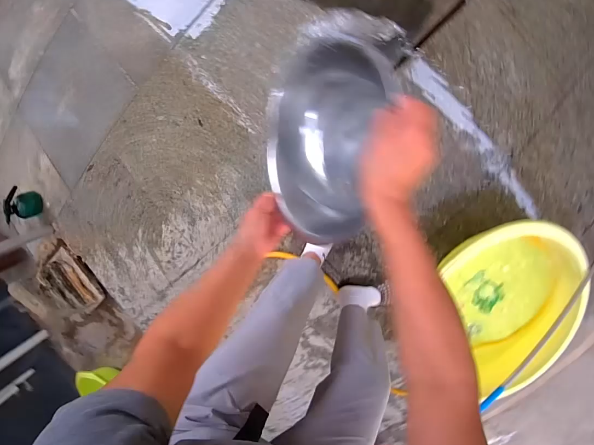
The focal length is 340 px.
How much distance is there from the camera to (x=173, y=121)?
42.04 inches

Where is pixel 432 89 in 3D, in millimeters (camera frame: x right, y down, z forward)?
(417, -377, 893)

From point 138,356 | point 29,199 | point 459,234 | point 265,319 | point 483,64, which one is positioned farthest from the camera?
point 29,199

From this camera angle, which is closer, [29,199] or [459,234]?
[459,234]

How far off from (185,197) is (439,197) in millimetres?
862

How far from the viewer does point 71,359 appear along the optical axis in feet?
5.384

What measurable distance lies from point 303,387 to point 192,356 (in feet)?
3.515

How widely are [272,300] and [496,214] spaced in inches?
30.97

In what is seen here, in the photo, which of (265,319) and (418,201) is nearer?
(265,319)

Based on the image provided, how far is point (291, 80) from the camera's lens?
571 mm

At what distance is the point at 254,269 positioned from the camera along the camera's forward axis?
0.535 meters

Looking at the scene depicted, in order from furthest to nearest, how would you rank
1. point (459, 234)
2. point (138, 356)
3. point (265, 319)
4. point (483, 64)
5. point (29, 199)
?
point (29, 199) → point (459, 234) → point (483, 64) → point (265, 319) → point (138, 356)

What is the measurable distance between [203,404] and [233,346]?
0.410ft

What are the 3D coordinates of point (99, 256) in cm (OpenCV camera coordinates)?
(-87.0, 18.4, 131.4)

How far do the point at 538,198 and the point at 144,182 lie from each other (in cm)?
142.8

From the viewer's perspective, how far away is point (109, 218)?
1235mm

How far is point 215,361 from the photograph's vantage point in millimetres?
539

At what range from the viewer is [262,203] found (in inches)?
23.88

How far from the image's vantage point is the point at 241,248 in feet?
1.701

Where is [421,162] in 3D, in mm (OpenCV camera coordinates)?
(135, -60, 342)

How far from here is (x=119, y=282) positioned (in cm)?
131.7

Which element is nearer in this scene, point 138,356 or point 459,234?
point 138,356

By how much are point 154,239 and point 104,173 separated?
0.343 metres
